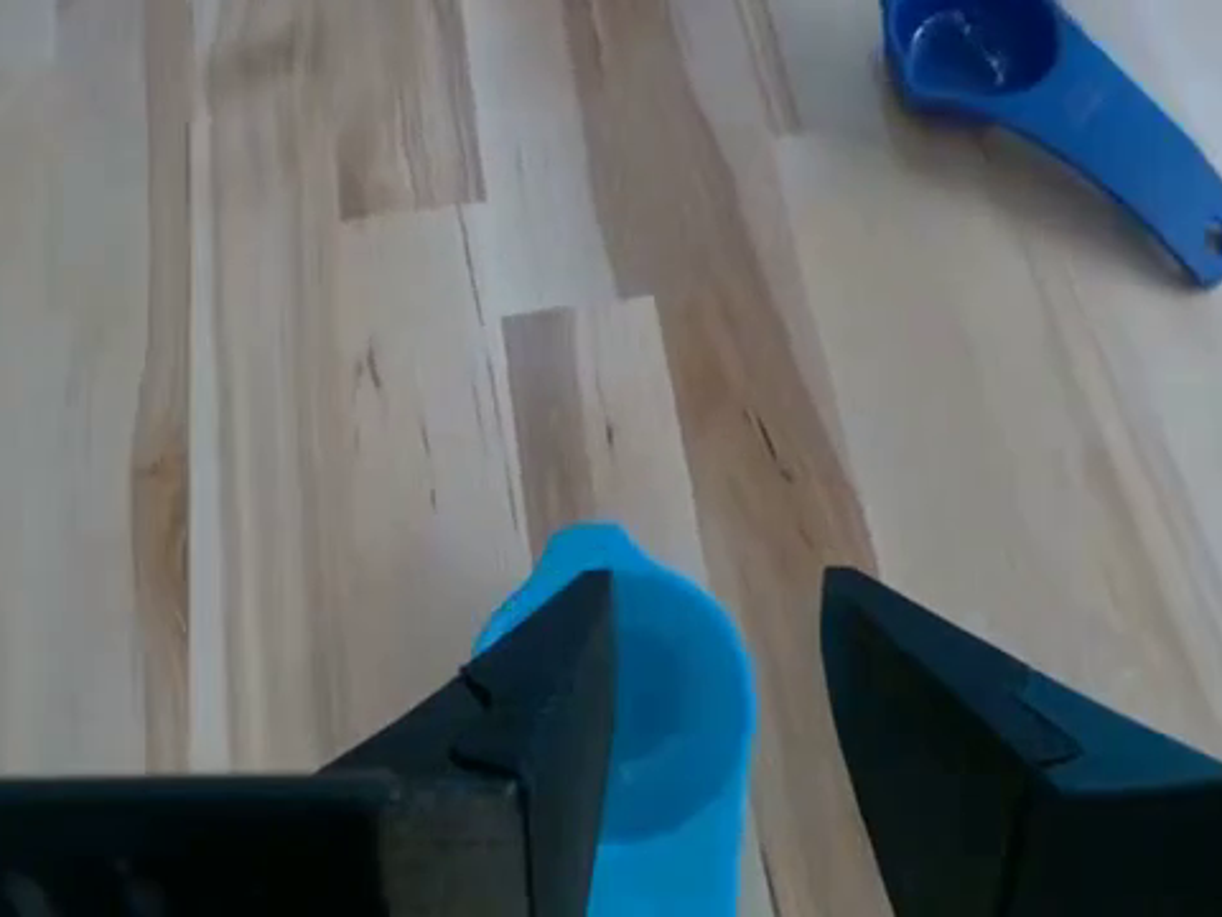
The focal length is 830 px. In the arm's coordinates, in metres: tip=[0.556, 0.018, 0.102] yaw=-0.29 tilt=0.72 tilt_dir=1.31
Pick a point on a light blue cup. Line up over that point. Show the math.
Light blue cup: pixel (688, 704)
Where the gripper would land: (699, 671)
Offset right in the image ~ -0.002 m
Offset up in the image ~ -0.007 m
Image right, in the arm's axes = (cos(yaw), sin(yaw)) = (cos(-0.29), sin(-0.29)) = (0.958, -0.286)
Image up, in the arm's axes = (-sin(yaw), cos(yaw)) = (0.286, 0.958)
Move = offset right * image right + offset up * image up = -0.002 * (0.958, -0.286) + (-0.007) * (0.286, 0.958) = (-0.004, -0.006) m
Goal = tip + move = (0.556, 0.018) + (-0.004, -0.006) = (0.552, 0.012) m
Distance to move = sqrt((-0.004)**2 + (-0.006)**2) = 0.007 m
Lined up already (within 0.02 m)? 0.007 < 0.02, so yes
